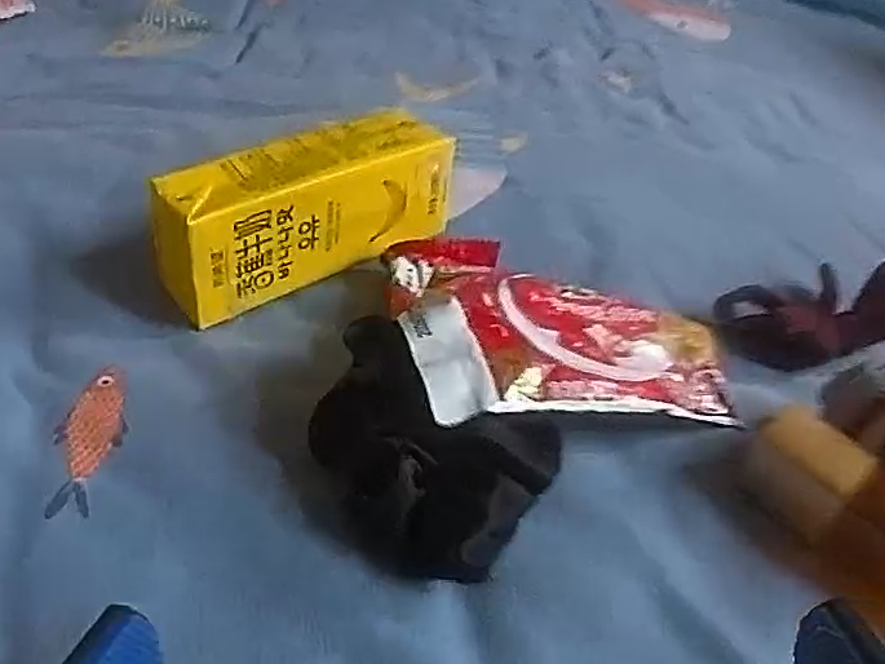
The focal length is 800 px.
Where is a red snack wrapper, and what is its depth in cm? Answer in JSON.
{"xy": [579, 346], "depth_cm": 24.6}
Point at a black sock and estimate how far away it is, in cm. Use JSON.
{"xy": [430, 469], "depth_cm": 20.9}
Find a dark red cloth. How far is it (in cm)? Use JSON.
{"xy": [824, 308], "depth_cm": 34.1}
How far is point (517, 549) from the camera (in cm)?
22.5
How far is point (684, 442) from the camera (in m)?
0.266
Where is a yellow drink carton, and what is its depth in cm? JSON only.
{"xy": [301, 213], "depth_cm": 28.3}
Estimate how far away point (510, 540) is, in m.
0.227
